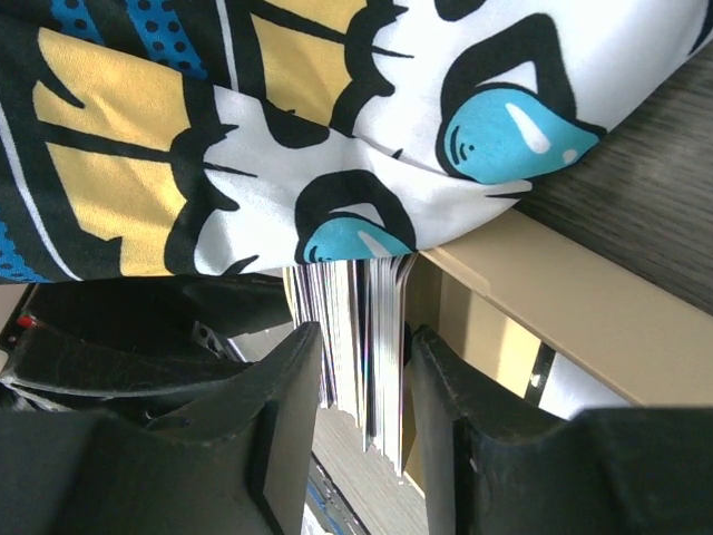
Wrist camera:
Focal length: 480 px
Is point <324, 466> nearer than 200 millimeters to the camera or not? True or false?
false
Is point <570, 293> nearer than 60 millimeters to the camera or not? True or false?
false
Is point <226, 175> nearer than 210 millimeters to the camera or not? True or false?
true
Is point <541, 214> nearer than 200 millimeters to the camera or not? True or false?
true
Is point <575, 395> nearer than 80 millimeters to the camera or not? True or false?
false
Is point <345, 264> nearer than 90 millimeters to the camera or not? True or false?
false
the depth at point <171, 214>?
100 millimeters
Taking depth into account, what's the distance between point <324, 466> and point <345, 264>?
337 millimeters
